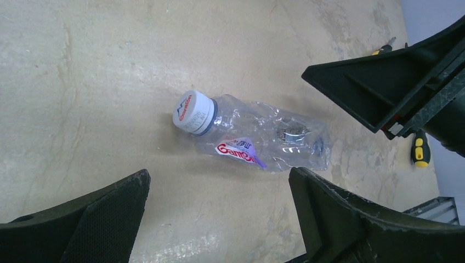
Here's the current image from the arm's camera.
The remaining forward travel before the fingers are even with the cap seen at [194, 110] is 46 mm.
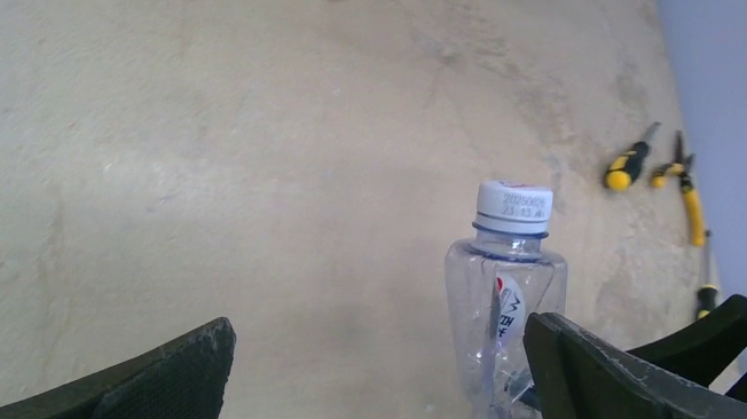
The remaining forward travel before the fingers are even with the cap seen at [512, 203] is 68 mm.
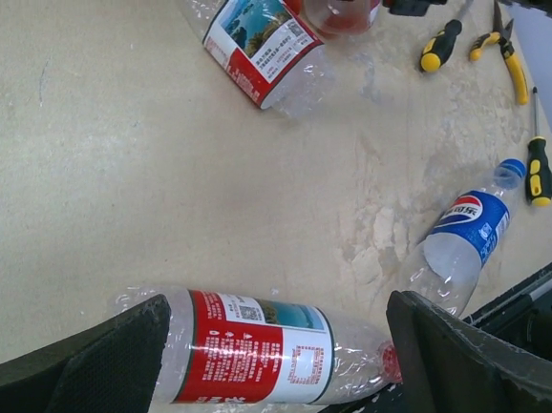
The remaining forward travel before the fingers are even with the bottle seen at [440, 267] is 123 mm.
